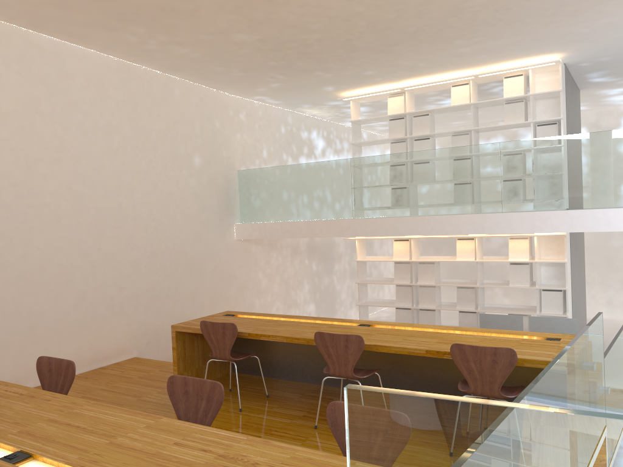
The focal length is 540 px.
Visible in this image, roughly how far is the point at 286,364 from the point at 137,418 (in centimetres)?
260

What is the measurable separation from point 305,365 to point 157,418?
253 centimetres

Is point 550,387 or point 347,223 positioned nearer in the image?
point 550,387

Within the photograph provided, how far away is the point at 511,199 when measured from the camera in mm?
5799

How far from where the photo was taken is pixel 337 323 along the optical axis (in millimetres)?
4557

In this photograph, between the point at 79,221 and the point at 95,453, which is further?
the point at 79,221

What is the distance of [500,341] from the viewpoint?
3.64m

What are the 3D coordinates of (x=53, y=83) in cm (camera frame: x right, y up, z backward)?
(-257, 150, -536)

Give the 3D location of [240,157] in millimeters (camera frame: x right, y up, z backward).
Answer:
(-1036, 1107, -7819)

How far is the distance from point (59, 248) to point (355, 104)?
15.3 feet

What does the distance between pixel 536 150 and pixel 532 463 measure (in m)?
5.28

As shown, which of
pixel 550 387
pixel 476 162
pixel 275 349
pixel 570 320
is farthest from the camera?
pixel 476 162

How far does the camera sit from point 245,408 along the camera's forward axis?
4293 millimetres

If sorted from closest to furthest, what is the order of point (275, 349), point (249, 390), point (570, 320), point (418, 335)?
point (418, 335), point (249, 390), point (275, 349), point (570, 320)

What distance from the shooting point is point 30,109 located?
5152 millimetres

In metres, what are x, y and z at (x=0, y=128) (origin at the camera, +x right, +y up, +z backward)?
(-2.83, 0.95, -4.91)

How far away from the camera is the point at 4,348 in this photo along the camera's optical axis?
490 centimetres

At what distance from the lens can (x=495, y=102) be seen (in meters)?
6.98

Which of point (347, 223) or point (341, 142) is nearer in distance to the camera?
point (347, 223)

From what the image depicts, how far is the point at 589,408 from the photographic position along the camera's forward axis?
3178mm

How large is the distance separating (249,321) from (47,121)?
9.26 feet

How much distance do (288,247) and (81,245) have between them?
3828mm

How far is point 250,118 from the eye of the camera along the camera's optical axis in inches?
317
